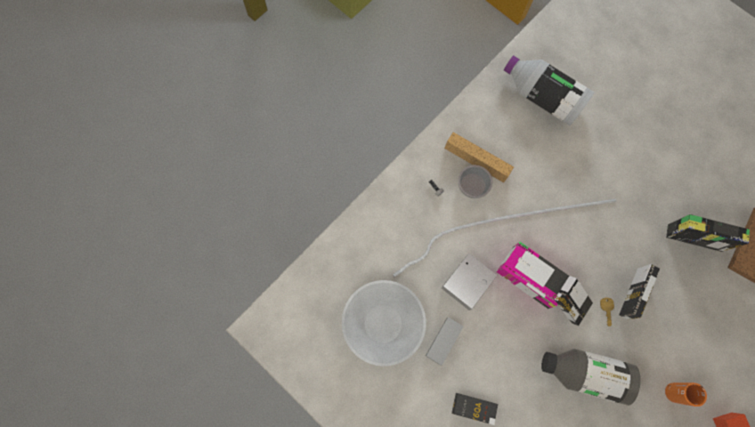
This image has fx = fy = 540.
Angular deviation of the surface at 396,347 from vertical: 44°
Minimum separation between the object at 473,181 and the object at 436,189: 2.5 centimetres
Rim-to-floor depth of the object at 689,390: 5.0 centimetres
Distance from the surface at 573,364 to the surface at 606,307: 13.0 centimetres
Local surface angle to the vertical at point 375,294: 43°
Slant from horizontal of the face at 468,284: 0°
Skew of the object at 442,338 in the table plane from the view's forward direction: 27°
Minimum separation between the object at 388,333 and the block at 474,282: 4.8 centimetres
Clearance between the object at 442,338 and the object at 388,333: 2.7 centimetres
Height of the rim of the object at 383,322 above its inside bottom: 3.3 centimetres
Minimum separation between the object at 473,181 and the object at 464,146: 0.5 centimetres
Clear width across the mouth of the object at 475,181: 5.0 centimetres
